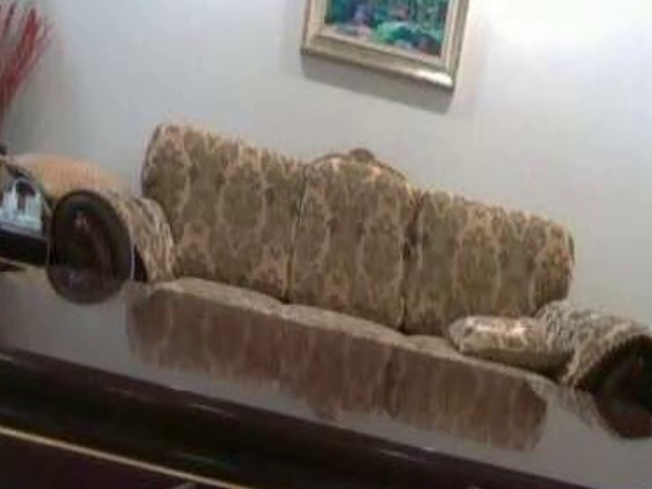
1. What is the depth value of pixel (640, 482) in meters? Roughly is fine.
0.9
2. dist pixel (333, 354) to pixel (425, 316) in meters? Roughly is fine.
1.3
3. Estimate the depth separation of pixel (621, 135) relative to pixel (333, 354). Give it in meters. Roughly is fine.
1.7
